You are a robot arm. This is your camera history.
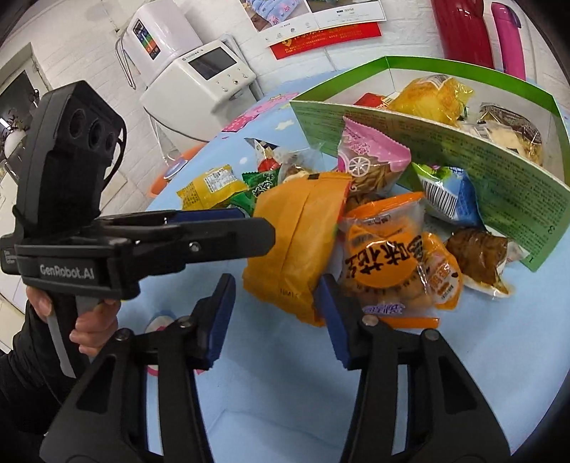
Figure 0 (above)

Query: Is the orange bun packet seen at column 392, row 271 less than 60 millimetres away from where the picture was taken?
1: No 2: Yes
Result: 1: No
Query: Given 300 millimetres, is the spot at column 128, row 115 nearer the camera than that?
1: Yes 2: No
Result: 2: No
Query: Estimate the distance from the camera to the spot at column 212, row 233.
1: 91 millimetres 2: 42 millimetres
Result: 1: 91 millimetres
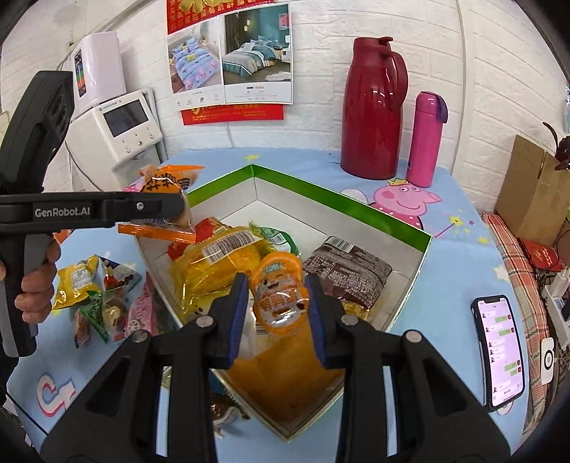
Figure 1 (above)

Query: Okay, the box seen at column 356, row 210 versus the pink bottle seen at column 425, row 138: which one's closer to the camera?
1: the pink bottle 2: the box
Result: 2: the box
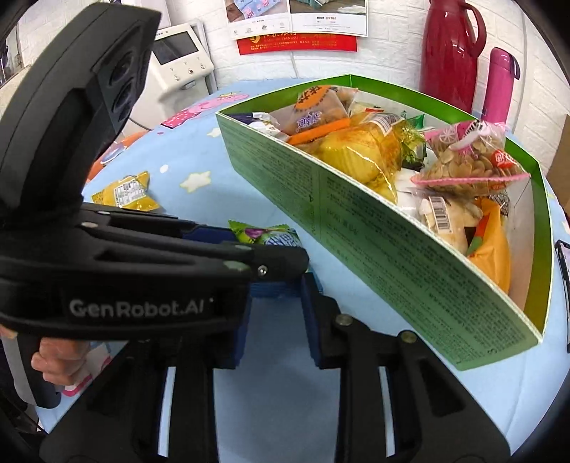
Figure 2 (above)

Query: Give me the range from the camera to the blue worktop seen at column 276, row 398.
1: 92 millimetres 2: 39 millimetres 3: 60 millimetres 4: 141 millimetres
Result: 1: 92 millimetres
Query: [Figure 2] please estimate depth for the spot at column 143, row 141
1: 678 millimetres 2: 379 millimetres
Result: 2: 379 millimetres
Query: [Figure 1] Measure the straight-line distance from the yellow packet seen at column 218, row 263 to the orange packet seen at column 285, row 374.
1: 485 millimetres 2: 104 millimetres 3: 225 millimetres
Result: 2: 104 millimetres
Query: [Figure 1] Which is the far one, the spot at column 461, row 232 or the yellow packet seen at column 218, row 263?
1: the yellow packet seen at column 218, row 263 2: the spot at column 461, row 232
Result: 2: the spot at column 461, row 232
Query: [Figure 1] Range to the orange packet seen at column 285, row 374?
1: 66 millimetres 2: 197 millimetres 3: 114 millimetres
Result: 3: 114 millimetres
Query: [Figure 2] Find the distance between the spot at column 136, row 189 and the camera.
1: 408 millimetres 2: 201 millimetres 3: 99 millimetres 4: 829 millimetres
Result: 2: 201 millimetres
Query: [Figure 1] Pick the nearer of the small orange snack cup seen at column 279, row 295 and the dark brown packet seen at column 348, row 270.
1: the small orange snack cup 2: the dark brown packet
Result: 1: the small orange snack cup
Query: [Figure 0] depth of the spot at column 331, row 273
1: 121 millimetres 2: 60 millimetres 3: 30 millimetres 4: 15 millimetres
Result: 1: 121 millimetres
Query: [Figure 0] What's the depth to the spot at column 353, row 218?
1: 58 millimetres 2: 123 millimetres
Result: 2: 123 millimetres
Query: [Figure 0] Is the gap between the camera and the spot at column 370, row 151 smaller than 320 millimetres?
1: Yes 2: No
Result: 1: Yes
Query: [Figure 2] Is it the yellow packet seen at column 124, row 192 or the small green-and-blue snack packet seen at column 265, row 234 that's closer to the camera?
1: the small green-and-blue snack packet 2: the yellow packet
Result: 1: the small green-and-blue snack packet
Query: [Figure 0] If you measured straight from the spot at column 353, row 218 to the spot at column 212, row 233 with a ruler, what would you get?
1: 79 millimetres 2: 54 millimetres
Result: 1: 79 millimetres
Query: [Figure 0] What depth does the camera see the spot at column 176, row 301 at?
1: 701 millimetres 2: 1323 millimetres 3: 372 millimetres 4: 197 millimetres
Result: 4: 197 millimetres
